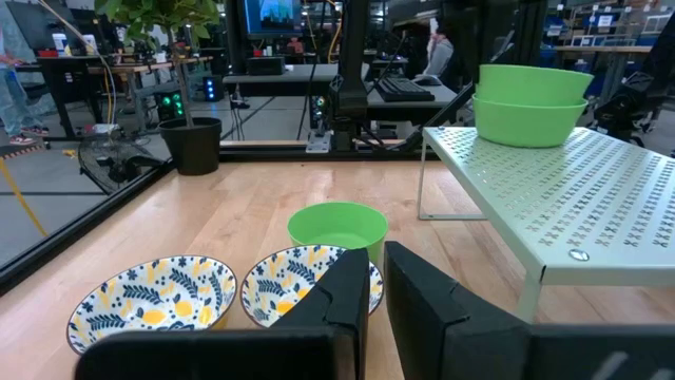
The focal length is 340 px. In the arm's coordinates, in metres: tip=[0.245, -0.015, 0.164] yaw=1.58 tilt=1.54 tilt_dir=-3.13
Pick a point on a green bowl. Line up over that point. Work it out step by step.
Green bowl: at (345, 225)
Spot straight below the gripper: below the image
Error right in the image ~ -0.004 m
Error up in the image ~ 0.307 m
Image right, in the arm's axes = (cos(yaw), sin(yaw)) = (cos(1.58), sin(1.58)) = (-0.009, 1.000)
Image up, in the arm's axes = (-sin(yaw), cos(yaw)) = (-1.000, -0.009)
Move = error right * image right + error up * image up = -0.004 * (-0.009, 1.000) + 0.307 * (-1.000, -0.009) = (-0.307, -0.007) m
Goal = tip + move = (0.245, -0.015) + (-0.307, -0.007) = (-0.062, -0.022) m
Length of the move = sqrt((-0.307)**2 + (-0.007)**2) = 0.307 m
Lined up before moving (within 0.02 m)? 0.307 >= 0.02, so no
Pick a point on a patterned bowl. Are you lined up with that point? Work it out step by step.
Patterned bowl: at (172, 293)
Spot straight below the gripper: below the image
Error right in the image ~ -0.169 m
Error up in the image ~ 0.168 m
Image right, in the arm's axes = (cos(yaw), sin(yaw)) = (cos(1.58), sin(1.58)) = (-0.009, 1.000)
Image up, in the arm's axes = (-sin(yaw), cos(yaw)) = (-1.000, -0.009)
Move = error right * image right + error up * image up = -0.169 * (-0.009, 1.000) + 0.168 * (-1.000, -0.009) = (-0.166, -0.171) m
Goal = tip + move = (0.245, -0.015) + (-0.166, -0.171) = (0.079, -0.186) m
Length of the move = sqrt((-0.166)**2 + (-0.171)**2) = 0.238 m
Lined up (within 0.02 m)? 0.238 >= 0.02, so no
